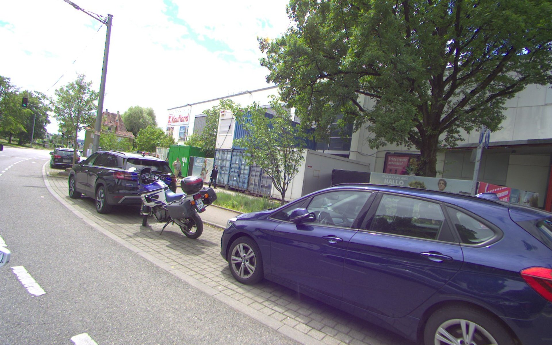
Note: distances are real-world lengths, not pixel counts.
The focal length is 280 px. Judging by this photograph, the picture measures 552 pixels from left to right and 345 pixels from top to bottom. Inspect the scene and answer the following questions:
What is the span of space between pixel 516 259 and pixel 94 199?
890 cm

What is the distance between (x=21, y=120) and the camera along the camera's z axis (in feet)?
239

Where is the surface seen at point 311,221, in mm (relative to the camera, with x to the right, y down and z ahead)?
(436, 499, 3590)

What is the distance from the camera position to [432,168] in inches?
584

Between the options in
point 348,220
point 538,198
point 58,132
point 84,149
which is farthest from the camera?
point 84,149

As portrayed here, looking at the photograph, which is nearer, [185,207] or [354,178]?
[185,207]

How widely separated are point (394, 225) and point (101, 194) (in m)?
7.26

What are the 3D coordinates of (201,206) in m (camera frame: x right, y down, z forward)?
(-1.54, 0.51, 5.76)

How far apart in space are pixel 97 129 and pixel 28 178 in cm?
391

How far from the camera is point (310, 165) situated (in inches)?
585

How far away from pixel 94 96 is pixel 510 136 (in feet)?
86.4

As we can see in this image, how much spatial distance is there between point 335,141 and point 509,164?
39.8 ft

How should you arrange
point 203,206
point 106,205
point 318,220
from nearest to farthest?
point 318,220
point 203,206
point 106,205

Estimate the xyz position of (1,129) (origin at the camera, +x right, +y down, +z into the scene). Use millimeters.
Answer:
(-74880, -13296, 76877)

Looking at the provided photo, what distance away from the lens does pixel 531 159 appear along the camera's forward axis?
17302mm

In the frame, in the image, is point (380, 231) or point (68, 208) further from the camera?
point (68, 208)

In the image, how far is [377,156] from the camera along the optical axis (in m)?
25.0

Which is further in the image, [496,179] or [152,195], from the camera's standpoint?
[496,179]

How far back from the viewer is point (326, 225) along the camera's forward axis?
142 inches

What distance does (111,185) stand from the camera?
718cm

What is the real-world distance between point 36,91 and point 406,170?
81.8 ft

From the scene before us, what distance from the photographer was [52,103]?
15.9 meters

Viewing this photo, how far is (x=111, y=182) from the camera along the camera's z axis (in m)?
7.03
